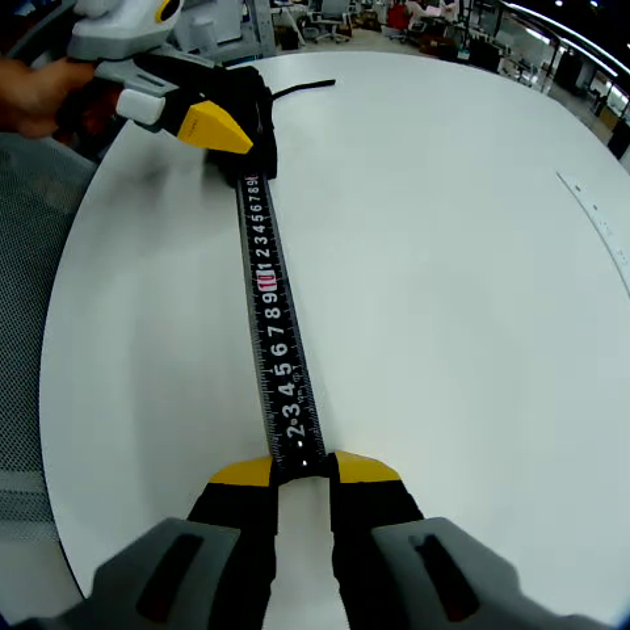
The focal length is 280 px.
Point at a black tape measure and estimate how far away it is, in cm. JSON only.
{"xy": [293, 429], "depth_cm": 11.2}
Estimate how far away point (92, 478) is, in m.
0.12
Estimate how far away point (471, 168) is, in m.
0.19
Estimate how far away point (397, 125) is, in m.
0.22
